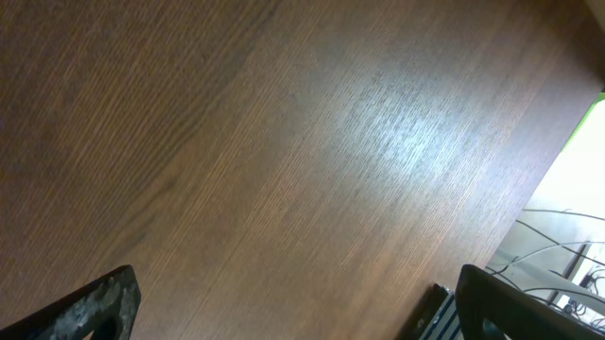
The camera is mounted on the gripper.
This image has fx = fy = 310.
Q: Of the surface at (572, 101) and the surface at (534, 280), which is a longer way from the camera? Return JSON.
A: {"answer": "surface at (534, 280)"}
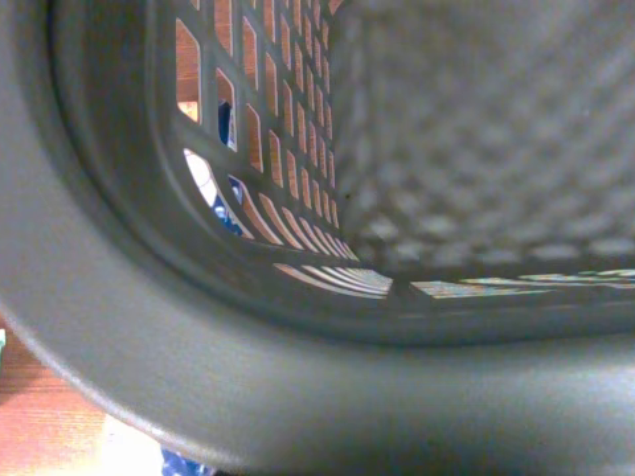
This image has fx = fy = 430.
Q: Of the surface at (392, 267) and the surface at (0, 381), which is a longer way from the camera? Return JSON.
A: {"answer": "surface at (0, 381)"}
